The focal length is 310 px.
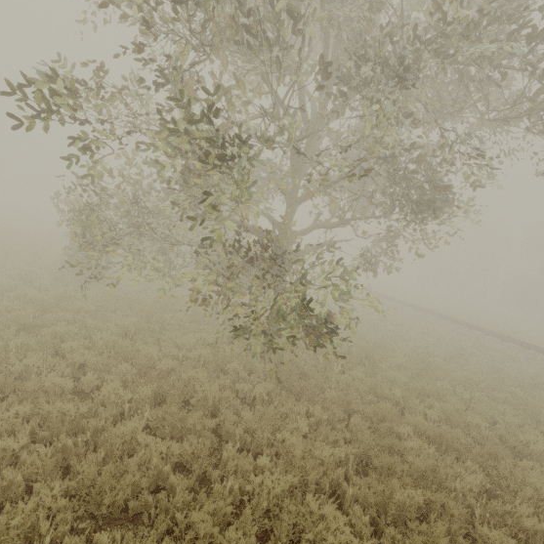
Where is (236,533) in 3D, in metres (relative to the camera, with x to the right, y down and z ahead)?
(-0.46, 3.49, 4.03)

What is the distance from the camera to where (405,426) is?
691 cm

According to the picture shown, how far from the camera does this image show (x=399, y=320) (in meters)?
21.3

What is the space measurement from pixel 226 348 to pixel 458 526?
666cm

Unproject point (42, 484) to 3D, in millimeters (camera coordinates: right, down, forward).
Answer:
(-3028, 2826, 4094)

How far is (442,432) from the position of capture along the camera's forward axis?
23.4 ft

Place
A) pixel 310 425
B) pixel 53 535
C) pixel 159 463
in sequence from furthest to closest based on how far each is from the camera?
1. pixel 310 425
2. pixel 159 463
3. pixel 53 535

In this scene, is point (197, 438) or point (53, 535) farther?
point (197, 438)

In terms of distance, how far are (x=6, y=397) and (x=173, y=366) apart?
291 cm

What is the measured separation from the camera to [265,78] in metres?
7.70

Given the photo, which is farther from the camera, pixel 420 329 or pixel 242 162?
pixel 420 329

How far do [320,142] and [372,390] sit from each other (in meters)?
8.31

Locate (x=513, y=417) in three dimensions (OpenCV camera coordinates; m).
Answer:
(7.13, 4.31, 8.90)

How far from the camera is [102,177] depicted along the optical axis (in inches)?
323

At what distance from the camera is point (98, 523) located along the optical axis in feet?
12.9

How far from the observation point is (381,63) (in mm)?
5644

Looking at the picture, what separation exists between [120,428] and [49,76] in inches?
200

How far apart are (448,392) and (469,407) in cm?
126

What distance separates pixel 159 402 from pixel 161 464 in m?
2.31

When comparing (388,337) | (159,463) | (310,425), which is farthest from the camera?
(388,337)

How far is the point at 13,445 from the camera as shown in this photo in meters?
4.31

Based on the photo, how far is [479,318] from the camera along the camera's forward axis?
3278cm

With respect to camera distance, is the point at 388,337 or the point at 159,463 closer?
the point at 159,463
